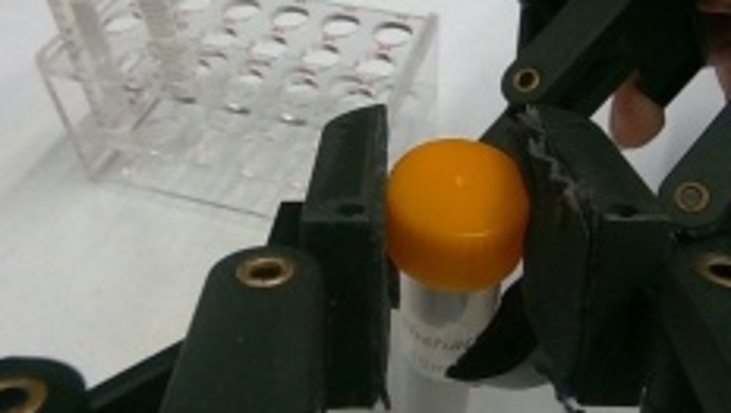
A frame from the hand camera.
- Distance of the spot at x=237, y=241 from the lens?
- Approximately 310 mm
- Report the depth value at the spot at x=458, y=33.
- Approximately 404 mm
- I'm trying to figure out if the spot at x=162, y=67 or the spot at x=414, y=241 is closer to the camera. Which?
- The spot at x=414, y=241
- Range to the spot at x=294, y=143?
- Approximately 274 mm
